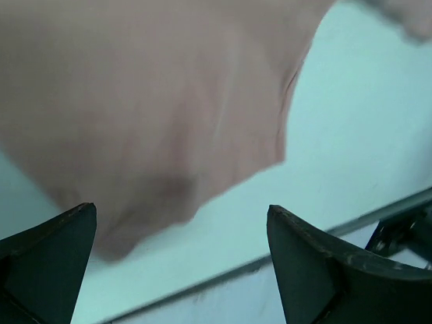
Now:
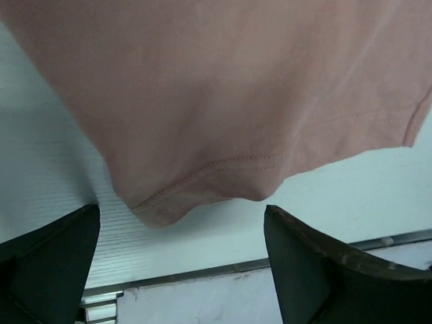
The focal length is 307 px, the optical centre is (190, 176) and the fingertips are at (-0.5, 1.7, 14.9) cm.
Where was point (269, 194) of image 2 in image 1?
[190, 220]
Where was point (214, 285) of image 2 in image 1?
[177, 310]
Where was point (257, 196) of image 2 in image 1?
[183, 222]
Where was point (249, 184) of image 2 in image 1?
[175, 213]
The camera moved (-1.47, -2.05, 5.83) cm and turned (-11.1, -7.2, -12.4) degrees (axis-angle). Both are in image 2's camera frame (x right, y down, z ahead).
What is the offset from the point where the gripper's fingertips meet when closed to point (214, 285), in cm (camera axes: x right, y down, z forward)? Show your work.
Same point in image 1: (177, 310)
Lens distortion: small
With the camera's turn undone = (177, 310) rotated by (11.1, 7.2, 12.4) degrees = (195, 243)
Shift in y = 243 − 285 = -42 px
Pixels from centre = 243 − 176 = 67 px
Depth = (focal length × move down − pixels from centre × move ahead) / shift = (307 × (-2.05) − 67 × 5.83) / (-42) = (-629.35 − 390.61) / (-42) = -1019.96 / (-42) = 24.3 cm
Right of the camera = (x − centre x) × depth / focal length = (214 − 190) × 24.3 / 307 = 1.9 cm
Down from the camera = (y − centre y) × depth / focal length = (285 − 176) × 24.3 / 307 = 8.6 cm
Offset = (right, down, depth) − fingertips = (1.9, 8.6, 24.3) − (-0.5, 1.7, 14.9) = (2.4, 6.9, 9.4) cm
Between the fingers? no
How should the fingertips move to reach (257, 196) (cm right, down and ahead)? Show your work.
Same point in image 1: (183, 222)
Lens distortion: small
With the camera's turn undone = (183, 222) rotated by (11.1, 7.2, 12.4) degrees = (218, 164)
Shift in x = 218 − 257 = -39 px
Pixels from centre = 218 − 190 = 28 px
Depth = (focal length × move right − pixels from centre × move ahead) / shift = (307 × (-1.47) − 28 × 5.83) / (-39) = (-451.29 − 163.24) / (-39) = -614.53 / (-39) = 15.8 cm
Right of the camera = (x − centre x) × depth / focal length = (257 − 190) × 15.8 / 307 = 3.4 cm
Down from the camera = (y − centre y) × depth / focal length = (196 − 176) × 15.8 / 307 = 1.0 cm
Offset = (right, down, depth) − fingertips = (3.4, 1.0, 15.8) − (-0.5, 1.7, 14.9) = (3.9, -0.7, 0.9) cm
Between the fingers? maybe
